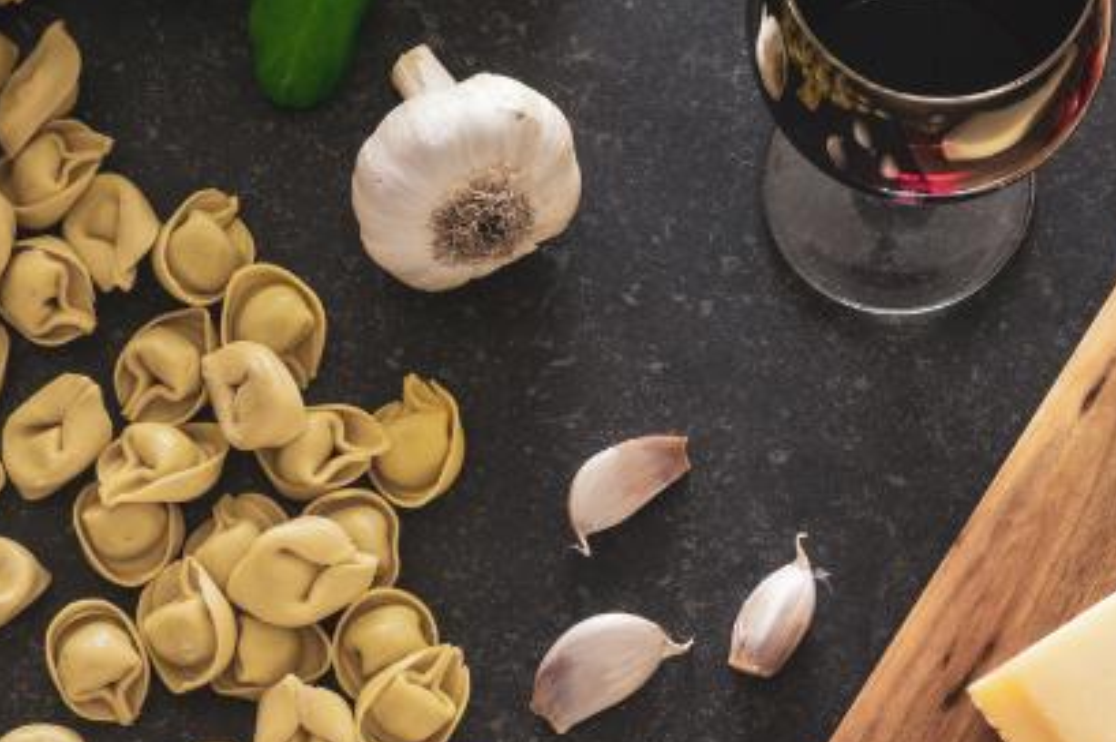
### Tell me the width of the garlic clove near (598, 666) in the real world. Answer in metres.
0.022m

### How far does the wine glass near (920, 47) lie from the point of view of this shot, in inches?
28.3in

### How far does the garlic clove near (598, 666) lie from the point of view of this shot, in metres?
0.786m

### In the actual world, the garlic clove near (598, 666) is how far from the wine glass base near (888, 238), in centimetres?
13.1cm

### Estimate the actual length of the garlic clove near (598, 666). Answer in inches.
1.5in

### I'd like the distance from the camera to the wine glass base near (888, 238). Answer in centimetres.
80.6cm

